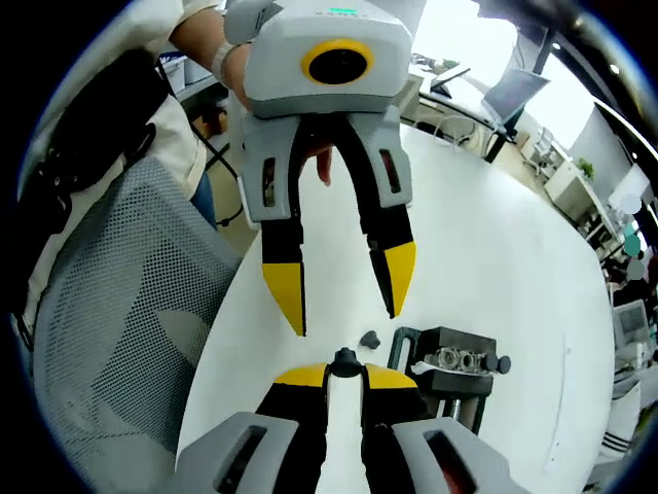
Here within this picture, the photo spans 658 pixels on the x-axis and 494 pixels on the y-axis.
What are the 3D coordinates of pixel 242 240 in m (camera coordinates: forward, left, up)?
(1.088, 0.525, 0.111)

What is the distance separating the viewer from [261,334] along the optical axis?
197mm

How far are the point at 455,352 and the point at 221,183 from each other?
1565 mm

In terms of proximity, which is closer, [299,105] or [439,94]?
[299,105]

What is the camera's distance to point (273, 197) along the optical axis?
10.8 cm

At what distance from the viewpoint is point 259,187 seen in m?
0.103

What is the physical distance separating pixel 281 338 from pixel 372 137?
0.613 feet

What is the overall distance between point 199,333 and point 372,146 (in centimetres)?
26.2

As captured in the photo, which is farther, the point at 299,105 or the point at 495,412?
the point at 495,412

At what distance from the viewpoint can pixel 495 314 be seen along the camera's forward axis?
24.2 cm

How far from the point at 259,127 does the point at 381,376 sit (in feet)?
0.460

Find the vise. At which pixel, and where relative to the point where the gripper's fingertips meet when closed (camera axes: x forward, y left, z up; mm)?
(455, 384), offset (29, -101, -50)

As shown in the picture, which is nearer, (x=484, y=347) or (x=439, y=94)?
(x=484, y=347)

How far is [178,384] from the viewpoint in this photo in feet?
0.572

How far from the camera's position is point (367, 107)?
0.317 ft

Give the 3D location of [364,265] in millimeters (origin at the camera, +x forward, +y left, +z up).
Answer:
(251, -28, -5)

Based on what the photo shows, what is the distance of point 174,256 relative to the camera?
17.0cm

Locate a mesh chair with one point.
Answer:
[135,310]

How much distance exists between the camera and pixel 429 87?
17.87 inches
